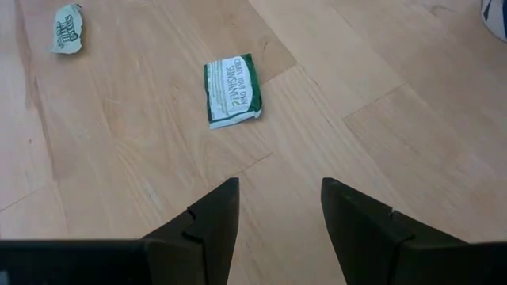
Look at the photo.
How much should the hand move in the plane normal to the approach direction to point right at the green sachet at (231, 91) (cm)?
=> Left by 2.6 centimetres; up by 2.9 centimetres
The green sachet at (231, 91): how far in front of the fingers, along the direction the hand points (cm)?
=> 7.9 centimetres
